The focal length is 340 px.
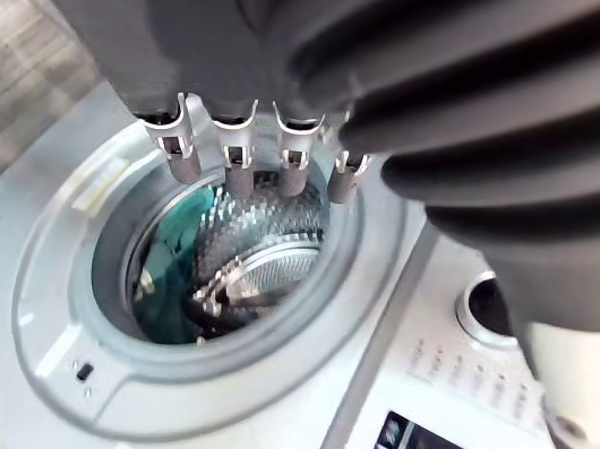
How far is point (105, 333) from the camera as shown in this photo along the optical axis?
1.100ft

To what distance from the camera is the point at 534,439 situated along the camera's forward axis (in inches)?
7.69

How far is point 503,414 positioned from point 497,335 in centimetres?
4.5

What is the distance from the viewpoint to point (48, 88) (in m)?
0.575

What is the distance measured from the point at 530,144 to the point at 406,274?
0.745 ft

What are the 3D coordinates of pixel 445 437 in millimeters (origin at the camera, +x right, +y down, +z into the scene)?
(87, 128, 207)

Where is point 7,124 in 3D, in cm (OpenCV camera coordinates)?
(-46.7, -15.9, 54.4)

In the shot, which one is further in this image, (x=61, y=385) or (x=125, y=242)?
(x=125, y=242)

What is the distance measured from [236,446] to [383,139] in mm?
258

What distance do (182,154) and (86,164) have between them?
1.416 ft

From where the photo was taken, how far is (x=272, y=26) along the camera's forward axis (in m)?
0.051

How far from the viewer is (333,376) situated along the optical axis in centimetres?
24.5

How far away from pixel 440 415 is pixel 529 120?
0.219 m

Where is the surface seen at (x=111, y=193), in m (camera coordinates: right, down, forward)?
(-0.251, -0.041, 0.455)

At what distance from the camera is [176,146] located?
13.2cm

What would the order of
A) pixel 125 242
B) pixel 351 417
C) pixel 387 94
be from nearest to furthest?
pixel 387 94
pixel 351 417
pixel 125 242

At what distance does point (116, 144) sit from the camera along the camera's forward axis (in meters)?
0.492

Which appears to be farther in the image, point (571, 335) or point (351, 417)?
point (351, 417)

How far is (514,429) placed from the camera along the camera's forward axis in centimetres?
20.0

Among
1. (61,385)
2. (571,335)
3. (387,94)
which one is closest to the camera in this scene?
(387,94)

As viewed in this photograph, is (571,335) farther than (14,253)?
No

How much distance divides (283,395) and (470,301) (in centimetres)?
14.8

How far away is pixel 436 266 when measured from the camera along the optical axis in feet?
0.848
